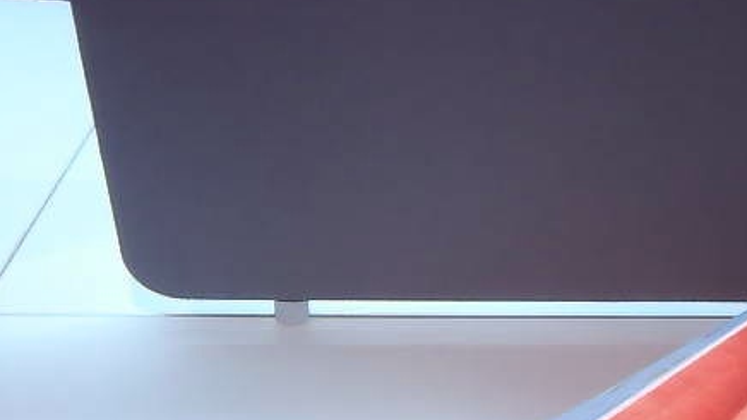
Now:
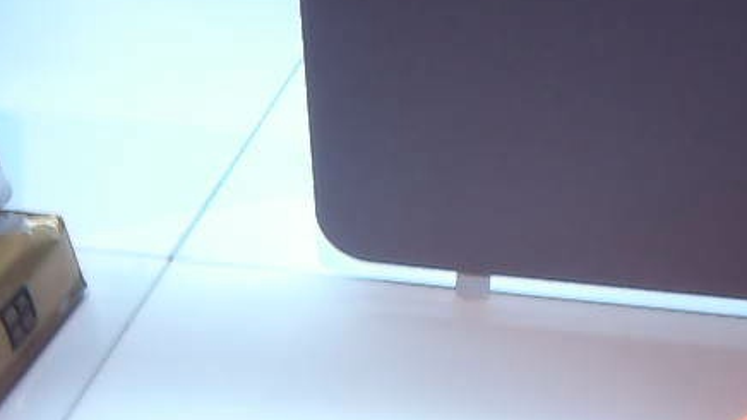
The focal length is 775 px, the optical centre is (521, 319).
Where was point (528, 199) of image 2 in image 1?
[333, 226]
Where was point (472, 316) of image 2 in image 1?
[294, 340]
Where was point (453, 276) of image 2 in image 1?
[271, 305]
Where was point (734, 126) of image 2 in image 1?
[510, 147]
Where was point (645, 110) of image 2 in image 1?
[428, 138]
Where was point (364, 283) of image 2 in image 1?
[180, 319]
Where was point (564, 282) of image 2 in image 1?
[380, 299]
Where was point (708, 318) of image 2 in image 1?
[518, 319]
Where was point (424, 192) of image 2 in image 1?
[230, 227]
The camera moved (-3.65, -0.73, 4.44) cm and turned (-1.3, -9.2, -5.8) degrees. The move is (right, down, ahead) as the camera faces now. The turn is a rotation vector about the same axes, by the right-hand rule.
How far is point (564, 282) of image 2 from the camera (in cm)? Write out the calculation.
Same point in image 1: (380, 299)
Lens distortion: small
Without the rotation = (380, 299) rotated by (1.3, 9.2, 5.8) degrees = (509, 274)
Disparity in x = 509 − 564 = -55 px
Pixels from centre = 509 − 521 = -12 px
Depth = (focal length × move right − pixels from centre × move ahead) ÷ disparity = (775 × (-3.65) − (-12) × 4.44) ÷ (-55) = (-2828.75 − (-53.28)) ÷ (-55) = -2775.47 ÷ (-55) = 50.5 cm
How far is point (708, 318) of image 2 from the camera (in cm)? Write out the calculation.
Same point in image 1: (518, 319)
Lens distortion: small
Without the rotation = (518, 319) rotated by (1.3, 9.2, 5.8) degrees = (644, 307)
Disparity in x = 644 − 708 = -64 px
Pixels from centre = 644 − 521 = 123 px
Depth = (focal length × move right − pixels from centre × move ahead) ÷ disparity = (775 × (-3.65) − 123 × 4.44) ÷ (-64) = (-2828.75 − 546.12) ÷ (-64) = -3374.87 ÷ (-64) = 52.7 cm
